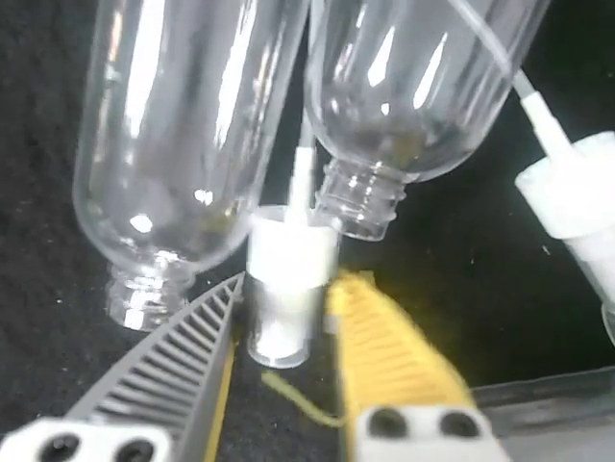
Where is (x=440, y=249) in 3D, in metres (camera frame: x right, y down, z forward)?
(0.042, 0.007, 0.127)

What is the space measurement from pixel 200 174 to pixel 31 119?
71 mm

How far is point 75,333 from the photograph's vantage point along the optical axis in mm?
146

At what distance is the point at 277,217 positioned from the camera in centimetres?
11.7

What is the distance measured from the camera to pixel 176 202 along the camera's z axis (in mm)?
103

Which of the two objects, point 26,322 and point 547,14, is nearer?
point 547,14

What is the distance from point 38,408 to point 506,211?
0.168 meters

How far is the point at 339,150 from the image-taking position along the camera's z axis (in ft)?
0.348

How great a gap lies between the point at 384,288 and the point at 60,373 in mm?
114

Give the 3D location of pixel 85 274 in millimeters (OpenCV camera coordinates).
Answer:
(-68, 16, 142)

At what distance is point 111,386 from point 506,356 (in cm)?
11.0

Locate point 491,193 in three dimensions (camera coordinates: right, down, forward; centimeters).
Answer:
(5.5, -0.9, 12.4)

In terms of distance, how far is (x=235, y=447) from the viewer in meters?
0.147

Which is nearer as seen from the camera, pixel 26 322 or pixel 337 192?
pixel 337 192

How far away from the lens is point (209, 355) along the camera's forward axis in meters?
0.099

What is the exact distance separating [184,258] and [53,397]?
88mm

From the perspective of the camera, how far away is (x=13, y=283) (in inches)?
5.73

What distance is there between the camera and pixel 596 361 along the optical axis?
0.128 metres

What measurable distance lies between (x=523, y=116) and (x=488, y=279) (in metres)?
0.046

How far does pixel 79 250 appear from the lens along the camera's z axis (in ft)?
0.461

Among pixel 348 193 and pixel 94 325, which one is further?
pixel 94 325
